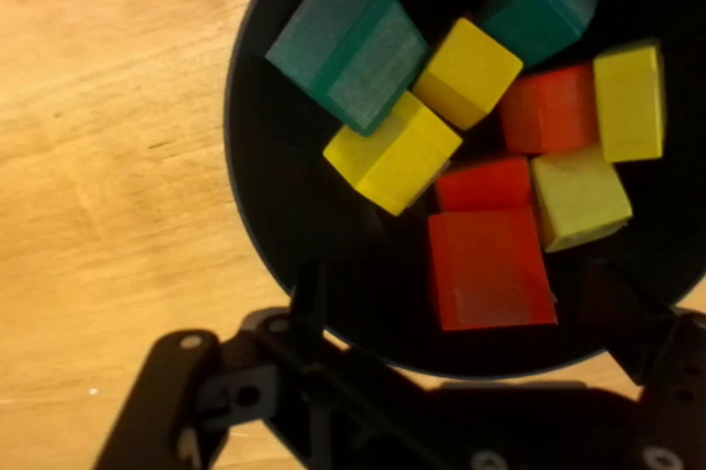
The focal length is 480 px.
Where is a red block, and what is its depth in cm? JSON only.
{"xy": [549, 103], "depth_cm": 17.3}
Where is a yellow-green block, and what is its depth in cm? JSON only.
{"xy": [581, 194], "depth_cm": 18.2}
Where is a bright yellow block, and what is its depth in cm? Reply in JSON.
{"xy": [470, 72], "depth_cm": 17.0}
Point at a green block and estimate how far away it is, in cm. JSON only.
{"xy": [348, 49], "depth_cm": 15.1}
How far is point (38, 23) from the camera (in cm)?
20.8
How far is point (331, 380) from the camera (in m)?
0.088
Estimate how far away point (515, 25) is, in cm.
16.2
